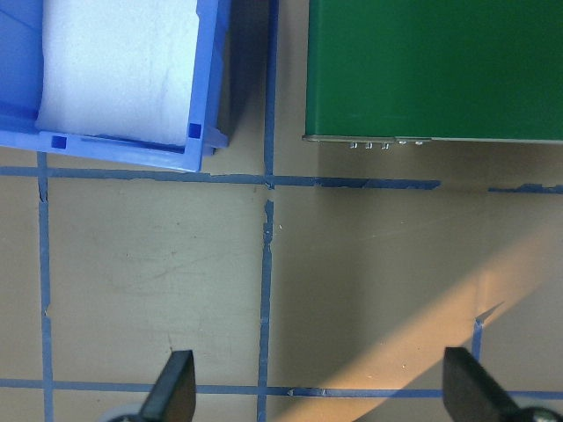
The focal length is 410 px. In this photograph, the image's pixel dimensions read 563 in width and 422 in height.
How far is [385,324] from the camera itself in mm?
459

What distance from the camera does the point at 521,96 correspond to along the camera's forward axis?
1.183 feet

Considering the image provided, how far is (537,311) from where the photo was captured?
1.512ft

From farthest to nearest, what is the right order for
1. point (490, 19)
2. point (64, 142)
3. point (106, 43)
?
point (106, 43), point (490, 19), point (64, 142)

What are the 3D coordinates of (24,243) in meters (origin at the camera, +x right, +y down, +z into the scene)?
(-0.282, 0.033, 0.442)

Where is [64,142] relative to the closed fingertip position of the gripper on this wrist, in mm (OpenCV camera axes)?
(-169, -107, 131)

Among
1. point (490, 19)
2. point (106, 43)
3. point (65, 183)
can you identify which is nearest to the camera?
point (490, 19)

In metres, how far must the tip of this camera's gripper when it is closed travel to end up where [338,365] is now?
0.328

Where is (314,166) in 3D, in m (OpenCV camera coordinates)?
(0.033, -0.049, 0.438)

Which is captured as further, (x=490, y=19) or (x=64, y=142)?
(x=490, y=19)

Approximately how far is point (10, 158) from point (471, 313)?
0.531 meters

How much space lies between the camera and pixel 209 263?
44.8cm

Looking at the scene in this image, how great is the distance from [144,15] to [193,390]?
0.363 meters

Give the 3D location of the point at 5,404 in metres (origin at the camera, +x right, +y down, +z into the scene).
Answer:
(-0.318, 0.220, 0.463)

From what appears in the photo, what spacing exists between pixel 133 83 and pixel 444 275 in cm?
38.4

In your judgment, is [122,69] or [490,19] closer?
[490,19]

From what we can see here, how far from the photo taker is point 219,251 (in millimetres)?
447

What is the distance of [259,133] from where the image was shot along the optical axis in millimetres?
433

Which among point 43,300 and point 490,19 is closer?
point 490,19

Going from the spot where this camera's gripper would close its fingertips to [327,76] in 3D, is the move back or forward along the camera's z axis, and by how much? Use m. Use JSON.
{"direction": "forward", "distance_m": 0.194}

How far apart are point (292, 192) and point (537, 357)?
34.0 cm

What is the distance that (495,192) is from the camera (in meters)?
0.444

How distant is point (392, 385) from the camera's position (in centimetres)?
46.7

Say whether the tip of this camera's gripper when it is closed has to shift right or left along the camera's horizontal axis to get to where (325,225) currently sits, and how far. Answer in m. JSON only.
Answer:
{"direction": "right", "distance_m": 0.033}

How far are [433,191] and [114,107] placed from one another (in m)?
0.339

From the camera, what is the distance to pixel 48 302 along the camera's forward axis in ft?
1.477

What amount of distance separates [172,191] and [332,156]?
176 mm
